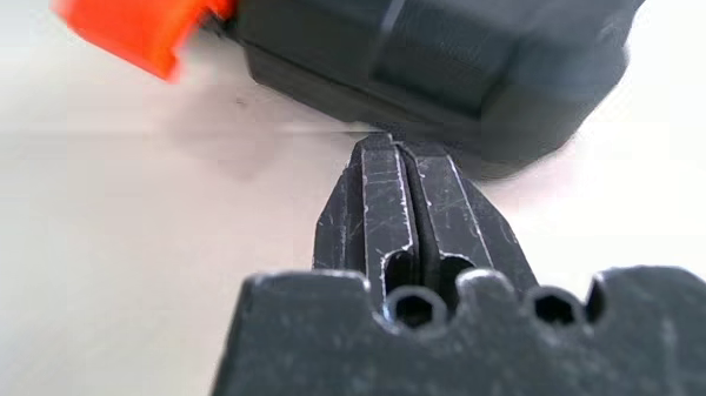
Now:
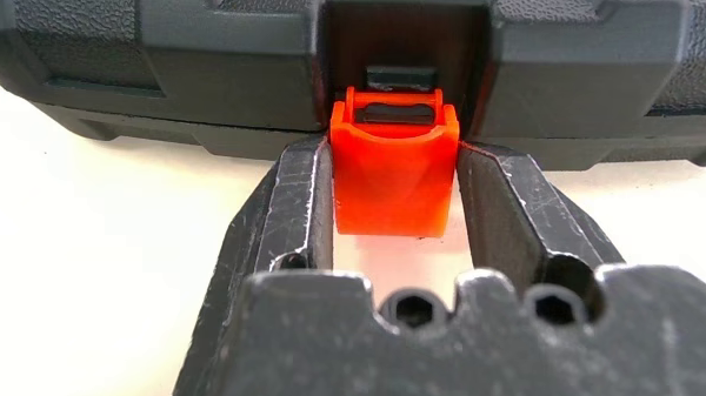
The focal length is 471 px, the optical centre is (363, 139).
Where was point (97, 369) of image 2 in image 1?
out of view
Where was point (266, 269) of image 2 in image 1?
on the gripper
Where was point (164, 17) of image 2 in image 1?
out of view
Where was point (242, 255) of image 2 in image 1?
on the gripper
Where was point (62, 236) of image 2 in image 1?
out of view
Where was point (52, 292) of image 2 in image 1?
out of view
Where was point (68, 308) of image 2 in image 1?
out of view
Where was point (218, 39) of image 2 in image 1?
out of view
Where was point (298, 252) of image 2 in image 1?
on the gripper
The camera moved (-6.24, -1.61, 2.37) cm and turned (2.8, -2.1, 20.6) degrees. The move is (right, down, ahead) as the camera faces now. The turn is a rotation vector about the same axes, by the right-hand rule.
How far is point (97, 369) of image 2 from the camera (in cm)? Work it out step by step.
In image 1: out of view, so can't triangulate
Depth ≈ 12.1 cm
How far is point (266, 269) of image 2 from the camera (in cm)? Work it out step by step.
In image 1: it moves with the camera, so can't triangulate
Depth ≈ 6.2 cm
